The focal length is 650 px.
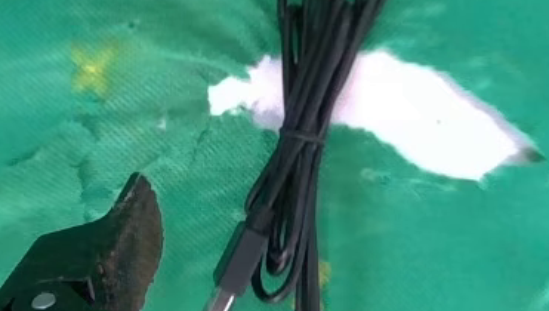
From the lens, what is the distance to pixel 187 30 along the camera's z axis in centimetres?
16.6

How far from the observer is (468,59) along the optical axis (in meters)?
0.18

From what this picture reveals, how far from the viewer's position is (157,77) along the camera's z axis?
163mm

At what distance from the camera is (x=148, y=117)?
0.16 metres

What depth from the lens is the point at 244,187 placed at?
0.17 metres

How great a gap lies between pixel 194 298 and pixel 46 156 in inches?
2.05

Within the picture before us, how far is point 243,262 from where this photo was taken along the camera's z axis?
0.17 metres

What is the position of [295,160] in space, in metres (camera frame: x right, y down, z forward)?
(0.006, 0.001, 0.166)

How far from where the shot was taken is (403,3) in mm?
177

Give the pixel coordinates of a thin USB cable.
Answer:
[307, 159]

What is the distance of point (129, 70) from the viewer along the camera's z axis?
0.535 feet

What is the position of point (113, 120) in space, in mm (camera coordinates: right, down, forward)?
(-39, -9, 163)
